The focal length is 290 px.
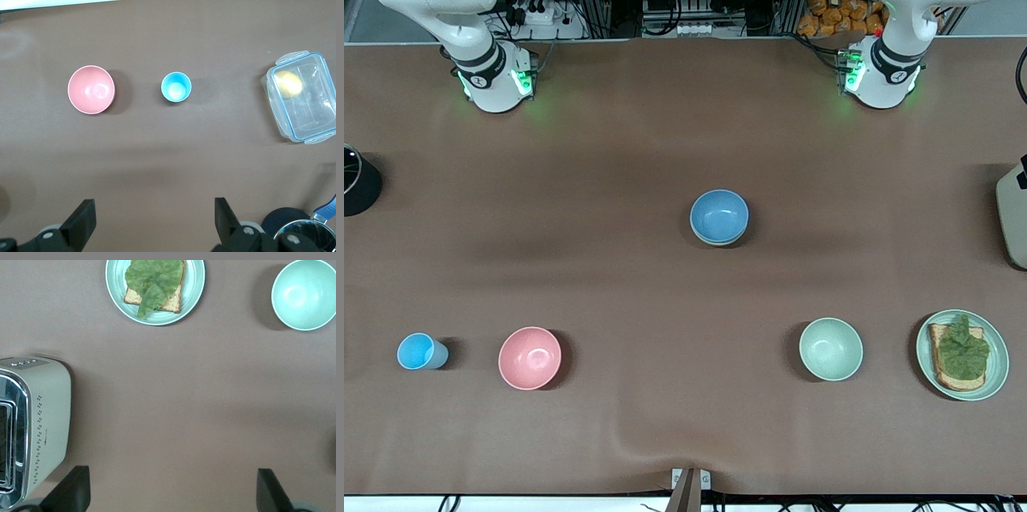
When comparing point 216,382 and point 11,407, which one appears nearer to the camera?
point 11,407

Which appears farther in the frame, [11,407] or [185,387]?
[185,387]

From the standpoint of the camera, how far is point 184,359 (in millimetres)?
617

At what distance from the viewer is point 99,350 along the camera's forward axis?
0.631m

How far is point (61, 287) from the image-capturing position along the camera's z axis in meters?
0.613

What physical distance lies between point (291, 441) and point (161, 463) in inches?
11.81

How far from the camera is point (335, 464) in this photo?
2.058 ft

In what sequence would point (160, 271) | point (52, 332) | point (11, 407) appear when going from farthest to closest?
point (52, 332), point (160, 271), point (11, 407)

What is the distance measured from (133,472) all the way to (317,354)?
1.611ft

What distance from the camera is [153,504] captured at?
2.270 ft

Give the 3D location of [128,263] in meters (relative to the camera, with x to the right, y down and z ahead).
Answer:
(-0.079, -0.251, 0.578)

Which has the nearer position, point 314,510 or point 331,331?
point 331,331

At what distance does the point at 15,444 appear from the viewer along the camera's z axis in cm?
49.8

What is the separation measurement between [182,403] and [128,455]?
17.7 cm

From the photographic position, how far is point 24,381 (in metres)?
0.481

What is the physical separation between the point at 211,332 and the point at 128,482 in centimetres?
39.7

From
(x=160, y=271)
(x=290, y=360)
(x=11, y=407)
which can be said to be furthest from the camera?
(x=290, y=360)

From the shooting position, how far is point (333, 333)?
573 mm

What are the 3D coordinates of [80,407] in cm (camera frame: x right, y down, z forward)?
(-19.7, 4.8, 66.1)

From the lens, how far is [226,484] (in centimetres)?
66.3

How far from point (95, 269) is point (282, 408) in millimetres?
502

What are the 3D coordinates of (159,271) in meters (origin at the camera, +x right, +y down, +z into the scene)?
(-0.018, -0.227, 0.556)

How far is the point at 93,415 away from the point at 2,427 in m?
0.179
